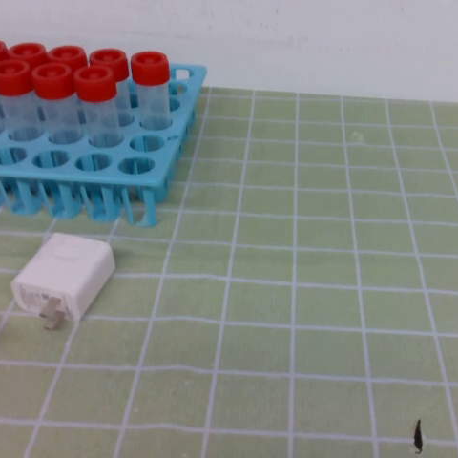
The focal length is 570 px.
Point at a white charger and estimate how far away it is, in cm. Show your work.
Pixel: (65, 278)
Endpoints: (36, 314), (92, 239)
Size in pixels = √((92 - 36)² + (314 - 239)²) = 94 px
Real size ≈ 6.0 cm
Depth = focal length × real size / size in pixels = 570 × 6.0 / 94 = 36.4 cm
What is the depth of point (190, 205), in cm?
47.7
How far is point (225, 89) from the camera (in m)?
0.627
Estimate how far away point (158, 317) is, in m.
0.387
